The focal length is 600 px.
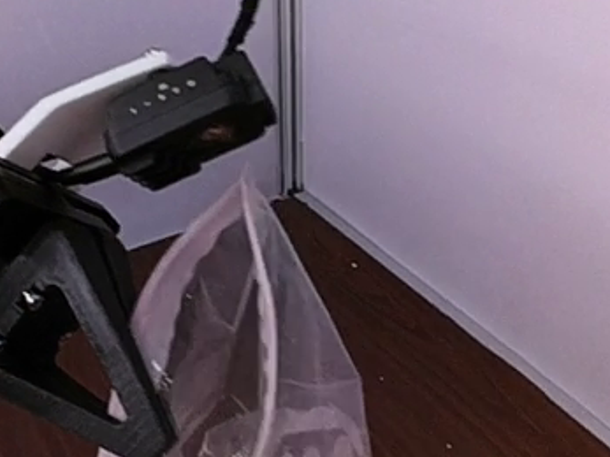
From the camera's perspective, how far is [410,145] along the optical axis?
0.73 meters

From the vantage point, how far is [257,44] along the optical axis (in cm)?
86.3

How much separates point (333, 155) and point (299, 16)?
0.21 metres

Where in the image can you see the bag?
(275, 415)

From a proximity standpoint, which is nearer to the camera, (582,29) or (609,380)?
(582,29)

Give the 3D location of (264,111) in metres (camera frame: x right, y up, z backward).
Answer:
(-0.013, 0.038, -0.190)

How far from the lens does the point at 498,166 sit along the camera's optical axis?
2.039 ft

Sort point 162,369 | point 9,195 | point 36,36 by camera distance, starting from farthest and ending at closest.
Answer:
point 36,36
point 162,369
point 9,195

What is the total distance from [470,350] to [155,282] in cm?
54.5

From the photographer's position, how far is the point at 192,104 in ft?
0.59

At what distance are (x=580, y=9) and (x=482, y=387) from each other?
40.0cm

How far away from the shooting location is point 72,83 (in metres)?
0.72

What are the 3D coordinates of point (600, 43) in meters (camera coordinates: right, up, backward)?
(0.264, 0.165, -0.472)

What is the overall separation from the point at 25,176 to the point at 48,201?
0.041ft

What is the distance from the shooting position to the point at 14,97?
686 millimetres

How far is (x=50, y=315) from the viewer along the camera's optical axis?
184mm

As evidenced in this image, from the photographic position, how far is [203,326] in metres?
0.20

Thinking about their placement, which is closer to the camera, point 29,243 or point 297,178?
point 29,243
